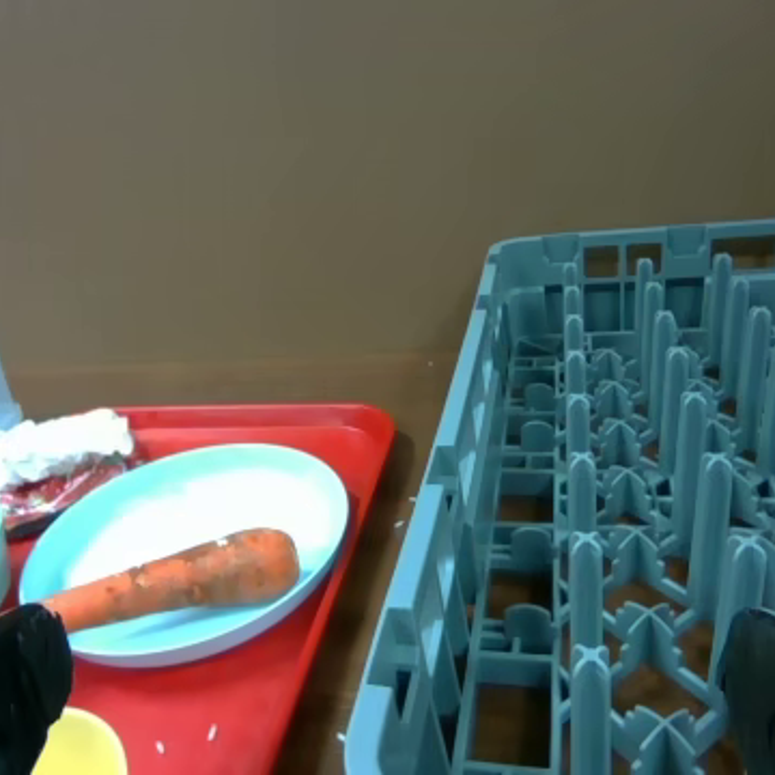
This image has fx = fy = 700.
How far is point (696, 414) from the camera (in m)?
0.326
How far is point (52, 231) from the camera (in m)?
0.656
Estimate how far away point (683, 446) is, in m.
0.341
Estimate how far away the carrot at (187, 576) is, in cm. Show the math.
Real size ≈ 12.1 cm
Endpoints: (43, 599), (298, 559)
Apparent size = √((298 − 43)² + (599 − 559)²) = 258 px
Depth = focal length × real size ÷ apparent size = 700 × 12.1 ÷ 258 = 32.8 cm
